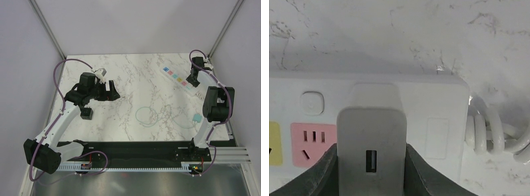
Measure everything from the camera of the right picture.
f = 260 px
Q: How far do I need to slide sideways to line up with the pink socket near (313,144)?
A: Left: 4.3cm
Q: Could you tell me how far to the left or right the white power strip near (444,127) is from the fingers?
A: Right: 5.0cm
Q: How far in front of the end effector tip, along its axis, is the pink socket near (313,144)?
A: 2.4cm
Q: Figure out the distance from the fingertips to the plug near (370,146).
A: 2.6cm
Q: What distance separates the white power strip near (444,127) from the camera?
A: 18.2cm
